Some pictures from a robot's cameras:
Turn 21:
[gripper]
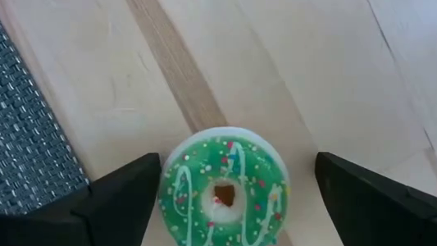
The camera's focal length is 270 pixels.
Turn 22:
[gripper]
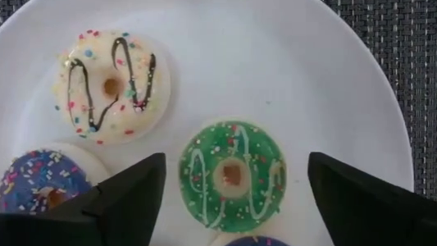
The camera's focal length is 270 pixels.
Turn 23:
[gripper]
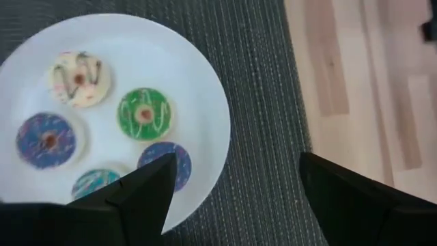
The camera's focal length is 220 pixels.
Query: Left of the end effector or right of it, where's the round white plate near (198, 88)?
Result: Left.
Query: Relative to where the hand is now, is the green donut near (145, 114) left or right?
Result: Left.
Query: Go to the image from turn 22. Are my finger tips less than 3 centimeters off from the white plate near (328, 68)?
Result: No.
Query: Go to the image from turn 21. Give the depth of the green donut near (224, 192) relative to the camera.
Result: 9.5 centimeters.
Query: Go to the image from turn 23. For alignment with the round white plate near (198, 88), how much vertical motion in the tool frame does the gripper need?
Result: 1.5 centimeters up.
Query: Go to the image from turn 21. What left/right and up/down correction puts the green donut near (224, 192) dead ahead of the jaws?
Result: 0.7 centimeters to the left, 0.1 centimeters down.
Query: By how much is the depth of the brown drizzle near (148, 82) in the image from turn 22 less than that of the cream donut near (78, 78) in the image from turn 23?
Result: 7.7 centimeters.
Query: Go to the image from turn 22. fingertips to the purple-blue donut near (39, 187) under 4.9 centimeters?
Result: No.
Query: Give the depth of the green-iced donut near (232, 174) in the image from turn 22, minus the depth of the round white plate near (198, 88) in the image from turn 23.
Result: -10.6 centimeters.
